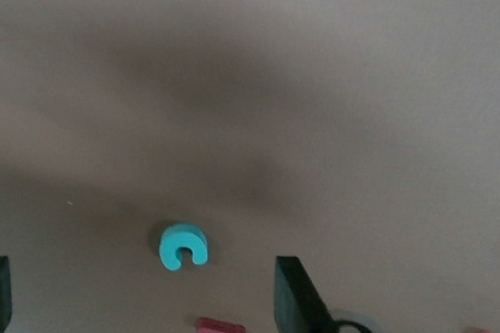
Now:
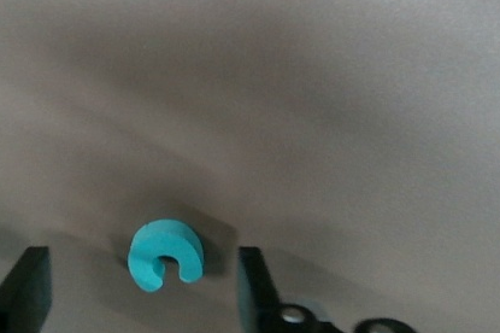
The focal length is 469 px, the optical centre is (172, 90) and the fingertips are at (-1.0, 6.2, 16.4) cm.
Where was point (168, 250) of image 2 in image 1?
[185, 243]
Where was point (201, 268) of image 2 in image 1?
[207, 254]
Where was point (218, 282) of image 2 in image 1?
[217, 265]
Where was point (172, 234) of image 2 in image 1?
[188, 233]
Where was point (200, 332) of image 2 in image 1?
[203, 298]
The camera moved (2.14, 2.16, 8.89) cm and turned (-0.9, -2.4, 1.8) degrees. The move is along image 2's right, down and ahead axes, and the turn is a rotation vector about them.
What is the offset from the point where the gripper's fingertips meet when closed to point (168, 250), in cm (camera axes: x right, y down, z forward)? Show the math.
Same point in image 1: (185, 243)
Lens distortion: small
Without the rotation = (185, 243) rotated by (0.9, 2.4, -1.8) degrees = (209, 234)
Shift in x = 209 - 168 = 41 px
Pixels from centre = 209 - 172 = 37 px
Depth = (focal length * move right - pixels from centre * move ahead) / shift = (469 * 2.14 - 37 * 8.89) / 41 = (1003.66 - 328.93) / 41 = 674.73 / 41 = 16.5 cm
Right of the camera = (x - centre x) * depth / focal length = (168 - 172) * 16.5 / 469 = -0.1 cm
Down from the camera = (y - centre y) * depth / focal length = (250 - 90) * 16.5 / 469 = 5.6 cm
From the fingertips = (right, down, depth) - fingertips = (-0.1, 5.6, 16.5) - (-1.0, 6.2, 16.4) = (0.9, -0.6, 0.1) cm
Would the fingertips close on that exact spot? yes
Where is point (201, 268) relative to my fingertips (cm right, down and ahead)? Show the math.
Same point in image 1: (207, 254)
Lens distortion: small
Without the rotation = (207, 254) rotated by (0.9, 2.4, -1.8) degrees = (232, 245)
Shift in x = 232 - 201 = 31 px
Pixels from centre = 232 - 172 = 60 px
Depth = (focal length * move right - pixels from centre * move ahead) / shift = (469 * 2.14 - 60 * 8.89) / 31 = (1003.66 - 533.4) / 31 = 470.26 / 31 = 15.2 cm
Right of the camera = (x - centre x) * depth / focal length = (201 - 172) * 15.2 / 469 = 0.9 cm
Down from the camera = (y - centre y) * depth / focal length = (268 - 90) * 15.2 / 469 = 5.8 cm
From the fingertips = (right, down, depth) - fingertips = (0.9, 5.8, 15.2) - (-1.0, 6.2, 16.4) = (1.9, -0.4, -1.2) cm
Would the fingertips close on that exact spot? yes
